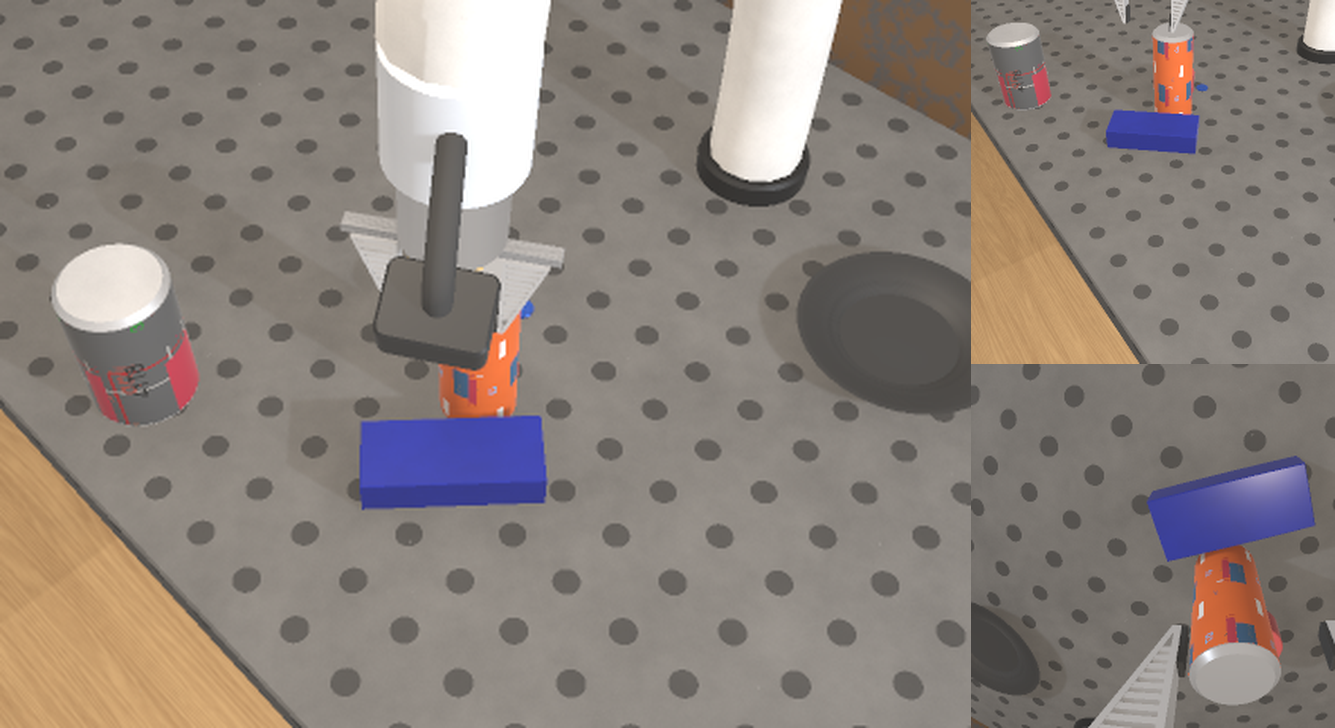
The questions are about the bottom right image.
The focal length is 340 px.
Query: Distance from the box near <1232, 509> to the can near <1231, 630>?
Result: 99 mm
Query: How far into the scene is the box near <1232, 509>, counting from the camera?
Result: 246 mm
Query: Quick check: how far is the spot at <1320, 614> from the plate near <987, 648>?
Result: 392 mm
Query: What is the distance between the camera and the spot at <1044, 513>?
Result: 305 mm
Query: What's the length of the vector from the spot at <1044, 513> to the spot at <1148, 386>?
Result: 144 mm
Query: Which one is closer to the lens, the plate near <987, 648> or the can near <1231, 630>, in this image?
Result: the can
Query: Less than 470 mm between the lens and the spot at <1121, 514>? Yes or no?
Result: yes
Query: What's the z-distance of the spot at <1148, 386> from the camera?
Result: 244 mm
